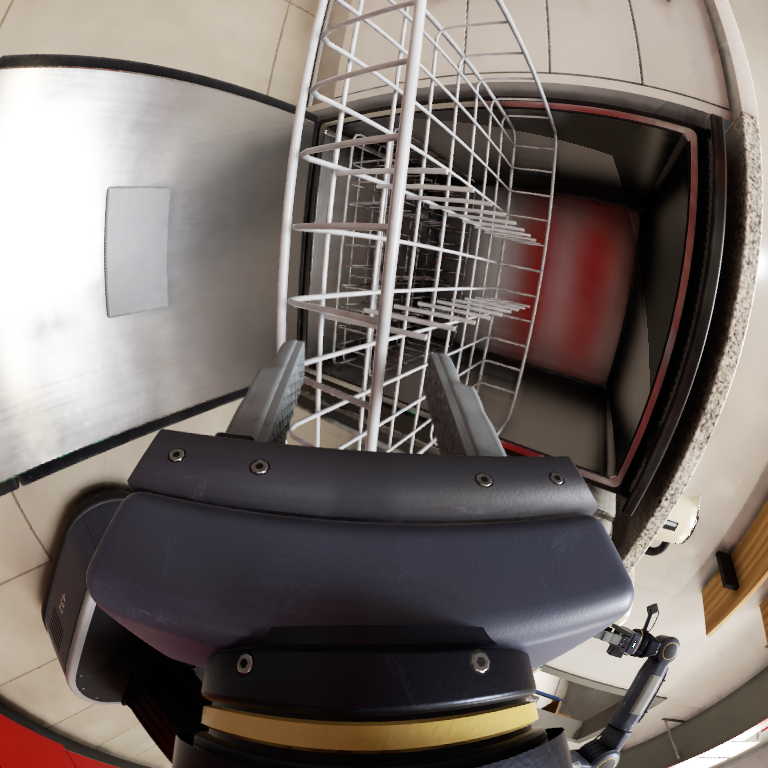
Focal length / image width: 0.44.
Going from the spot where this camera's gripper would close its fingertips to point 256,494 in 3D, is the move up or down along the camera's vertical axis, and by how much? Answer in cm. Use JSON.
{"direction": "down", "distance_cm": 3.2}

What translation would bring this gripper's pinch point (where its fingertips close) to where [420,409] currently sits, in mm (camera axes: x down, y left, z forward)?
(57, -77, 466)

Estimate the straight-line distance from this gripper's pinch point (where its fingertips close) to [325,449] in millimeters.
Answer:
91

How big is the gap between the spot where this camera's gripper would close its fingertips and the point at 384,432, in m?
0.544

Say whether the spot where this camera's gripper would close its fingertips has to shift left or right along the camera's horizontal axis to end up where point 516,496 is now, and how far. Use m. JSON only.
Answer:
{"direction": "right", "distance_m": 0.039}

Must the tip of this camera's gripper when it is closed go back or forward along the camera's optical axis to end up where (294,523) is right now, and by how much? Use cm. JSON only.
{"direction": "back", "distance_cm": 10.6}

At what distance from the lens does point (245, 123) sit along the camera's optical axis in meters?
0.412

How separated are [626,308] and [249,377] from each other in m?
0.967

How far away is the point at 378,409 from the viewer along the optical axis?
0.172 metres

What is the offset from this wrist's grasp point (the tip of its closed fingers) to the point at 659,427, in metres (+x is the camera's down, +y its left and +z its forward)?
(0.070, -0.394, 0.197)

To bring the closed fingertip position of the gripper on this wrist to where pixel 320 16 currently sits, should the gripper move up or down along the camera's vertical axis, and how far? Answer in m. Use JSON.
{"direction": "up", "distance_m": 0.221}

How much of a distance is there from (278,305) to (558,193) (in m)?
0.952

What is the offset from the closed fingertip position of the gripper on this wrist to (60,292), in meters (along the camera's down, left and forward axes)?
(-0.107, 0.402, 0.114)

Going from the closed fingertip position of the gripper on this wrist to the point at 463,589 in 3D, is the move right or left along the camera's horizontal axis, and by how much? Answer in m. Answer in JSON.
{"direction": "right", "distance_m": 0.022}

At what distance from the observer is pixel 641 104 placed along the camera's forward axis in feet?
0.895

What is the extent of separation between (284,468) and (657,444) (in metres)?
0.495

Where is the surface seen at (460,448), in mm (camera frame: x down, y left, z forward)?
(21, -24, 105)

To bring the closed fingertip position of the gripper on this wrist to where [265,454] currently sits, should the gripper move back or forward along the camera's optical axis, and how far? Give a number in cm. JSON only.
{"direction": "back", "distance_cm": 9.1}

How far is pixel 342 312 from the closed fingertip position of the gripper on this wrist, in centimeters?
3.0

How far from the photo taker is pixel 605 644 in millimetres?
1032
